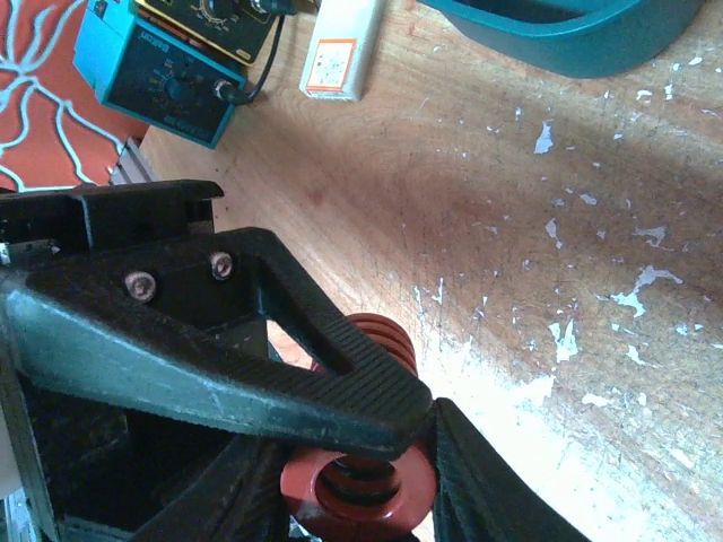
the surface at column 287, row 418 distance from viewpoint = 72 mm
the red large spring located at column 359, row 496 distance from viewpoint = 88 mm
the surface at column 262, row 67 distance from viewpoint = 430 mm
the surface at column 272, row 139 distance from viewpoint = 402 mm
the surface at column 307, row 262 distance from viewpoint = 346 mm
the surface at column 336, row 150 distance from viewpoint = 347 mm
